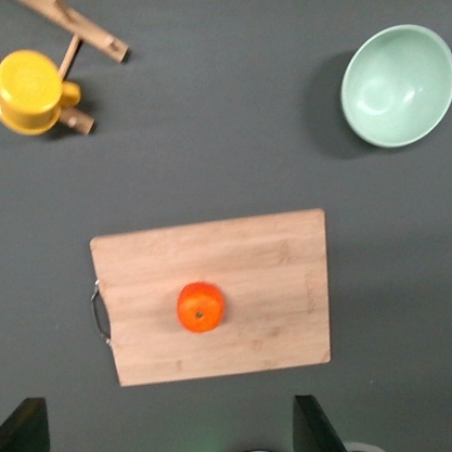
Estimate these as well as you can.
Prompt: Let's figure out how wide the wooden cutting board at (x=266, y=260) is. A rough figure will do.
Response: 33 centimeters

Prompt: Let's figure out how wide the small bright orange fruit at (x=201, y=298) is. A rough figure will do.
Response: 7 centimeters

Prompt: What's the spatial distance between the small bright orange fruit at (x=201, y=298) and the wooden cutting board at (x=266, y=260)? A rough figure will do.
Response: 11 centimeters

